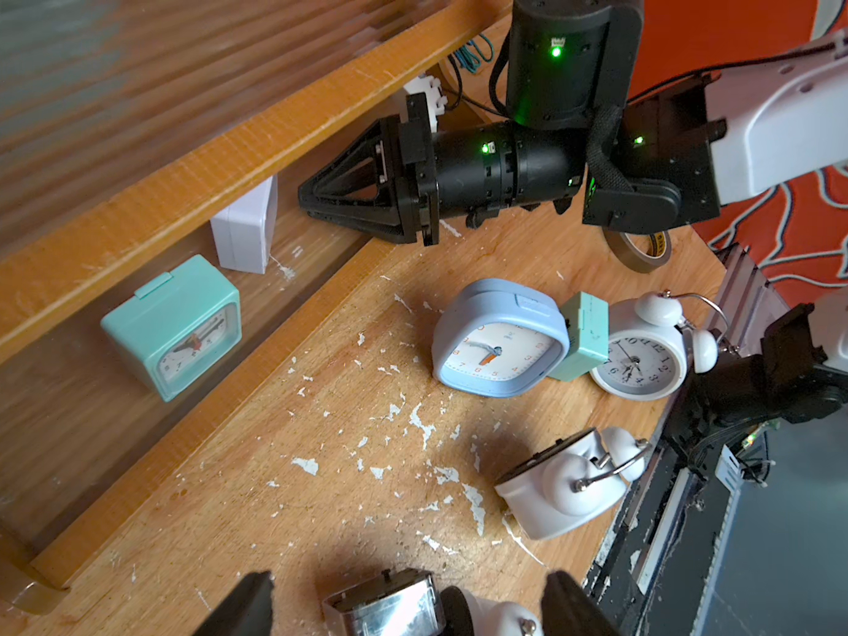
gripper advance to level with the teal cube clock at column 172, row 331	4.9 inches.
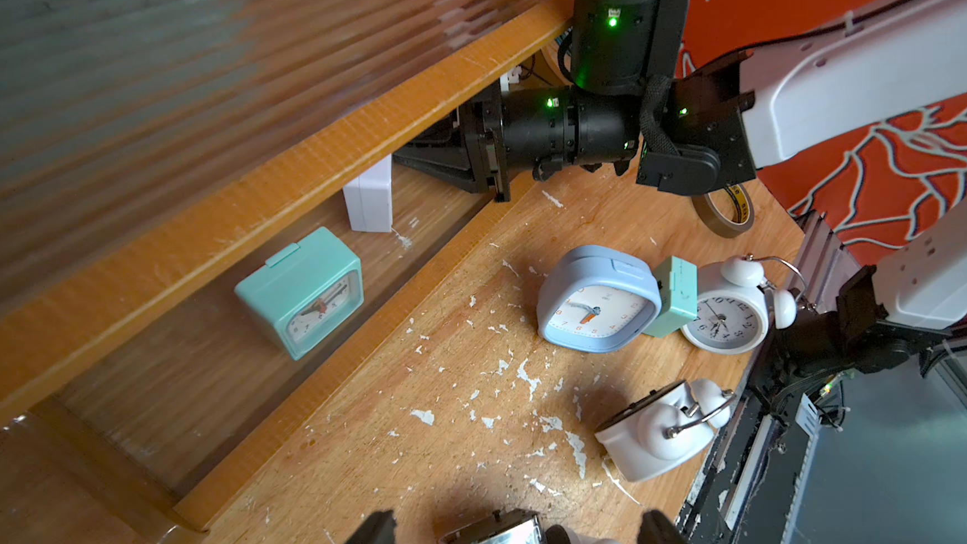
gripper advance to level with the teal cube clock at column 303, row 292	5.0 inches.
